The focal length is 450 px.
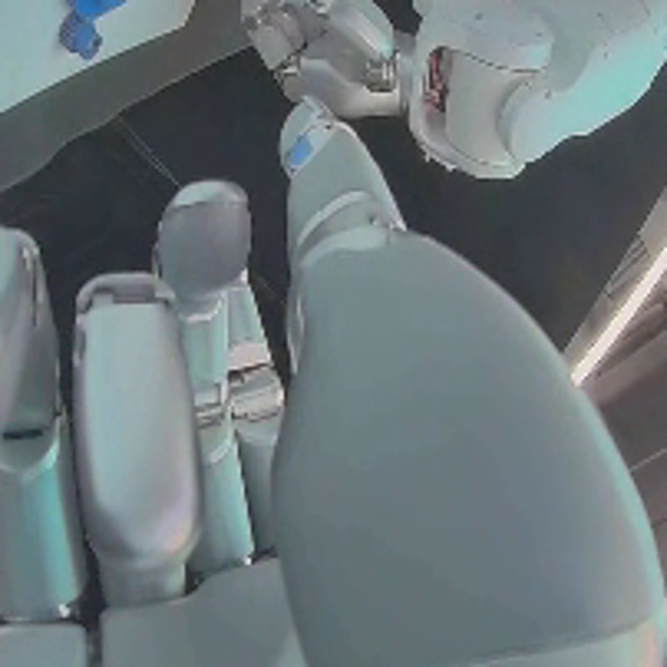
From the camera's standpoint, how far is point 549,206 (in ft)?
3.752

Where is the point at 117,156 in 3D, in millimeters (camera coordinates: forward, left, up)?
(906, 492, 315)

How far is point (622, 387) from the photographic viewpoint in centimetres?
285.4

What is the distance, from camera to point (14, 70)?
19.6cm

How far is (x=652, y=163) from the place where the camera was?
1.118m

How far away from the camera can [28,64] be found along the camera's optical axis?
20.4 centimetres

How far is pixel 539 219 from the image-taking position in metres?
1.153

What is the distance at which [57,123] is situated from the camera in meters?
0.282

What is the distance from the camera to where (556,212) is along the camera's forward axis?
1.149m

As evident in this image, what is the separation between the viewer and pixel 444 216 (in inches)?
45.06
